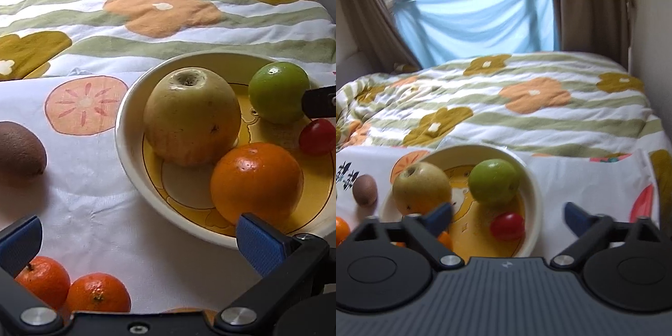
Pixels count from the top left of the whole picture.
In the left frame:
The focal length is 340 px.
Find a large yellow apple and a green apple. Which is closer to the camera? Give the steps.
Large yellow apple: at (192, 117), depth: about 21.9 cm
Green apple: at (279, 92), depth: about 25.8 cm
Comparison: 21.9 < 25.8
Closer to the camera: large yellow apple
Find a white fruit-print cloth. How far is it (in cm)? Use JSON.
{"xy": [90, 199], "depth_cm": 24.6}
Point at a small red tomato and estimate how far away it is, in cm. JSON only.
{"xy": [319, 137], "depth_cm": 24.6}
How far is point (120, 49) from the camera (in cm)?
68.0
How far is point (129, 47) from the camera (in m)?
0.685
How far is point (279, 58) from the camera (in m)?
0.647
